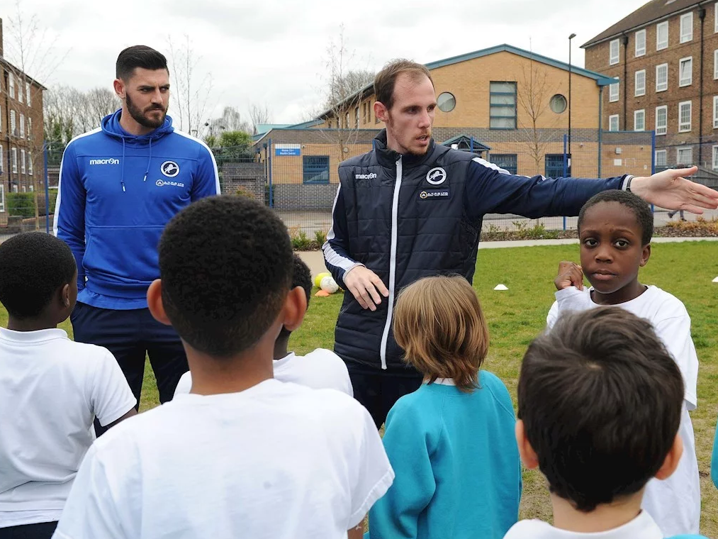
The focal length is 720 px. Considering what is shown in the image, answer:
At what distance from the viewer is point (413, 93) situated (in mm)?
3506

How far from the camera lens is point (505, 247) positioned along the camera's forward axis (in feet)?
58.4

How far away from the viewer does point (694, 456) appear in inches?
100

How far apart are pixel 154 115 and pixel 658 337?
3.25m

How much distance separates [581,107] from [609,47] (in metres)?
18.3

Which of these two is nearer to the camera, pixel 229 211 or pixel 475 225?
pixel 229 211

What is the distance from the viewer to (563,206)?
11.2 ft

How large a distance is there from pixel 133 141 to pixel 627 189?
8.73ft

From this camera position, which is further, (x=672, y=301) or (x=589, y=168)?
(x=589, y=168)

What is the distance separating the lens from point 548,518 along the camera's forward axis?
408 cm

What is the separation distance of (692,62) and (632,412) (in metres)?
53.7

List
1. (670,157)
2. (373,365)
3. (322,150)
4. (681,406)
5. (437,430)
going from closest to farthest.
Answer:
(681,406)
(437,430)
(373,365)
(322,150)
(670,157)

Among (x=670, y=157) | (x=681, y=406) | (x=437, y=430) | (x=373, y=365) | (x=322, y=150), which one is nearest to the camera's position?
(x=681, y=406)

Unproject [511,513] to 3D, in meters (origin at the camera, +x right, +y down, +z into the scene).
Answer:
(0.53, 0.85, 2.51)

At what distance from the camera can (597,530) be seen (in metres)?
1.36

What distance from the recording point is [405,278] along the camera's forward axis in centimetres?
345

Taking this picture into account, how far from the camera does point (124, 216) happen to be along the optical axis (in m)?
3.97

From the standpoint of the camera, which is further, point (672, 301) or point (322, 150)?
point (322, 150)

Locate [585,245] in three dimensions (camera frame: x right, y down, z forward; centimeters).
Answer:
(91, -10, 290)

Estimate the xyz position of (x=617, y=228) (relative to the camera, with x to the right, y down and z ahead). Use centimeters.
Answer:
(103, -16, 284)

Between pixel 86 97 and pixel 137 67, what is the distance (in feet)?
219

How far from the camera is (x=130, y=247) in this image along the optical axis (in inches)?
155

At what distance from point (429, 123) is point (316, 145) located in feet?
107
